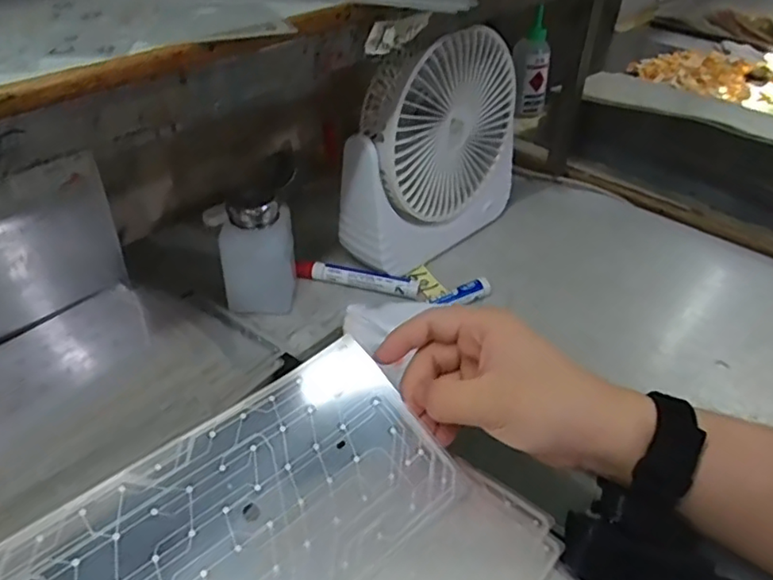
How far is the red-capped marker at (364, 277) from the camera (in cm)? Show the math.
Edge pixels: (295, 267), (419, 290)
True size across the line of sight ≈ 11.2 cm
Apparent size = √((419 − 295)² + (290 − 267)²) = 126 px
Focal length ≈ 600 px
Distance = focal length × true size / apparent size = 600 × 11.2 / 126 = 53.3 cm
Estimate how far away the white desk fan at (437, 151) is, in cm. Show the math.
Edge pixels: (411, 45), (411, 271)
True size across the line of sight ≈ 20.1 cm
Apparent size = 271 − 45 = 226 px
Distance = focal length × true size / apparent size = 600 × 20.1 / 226 = 53.4 cm
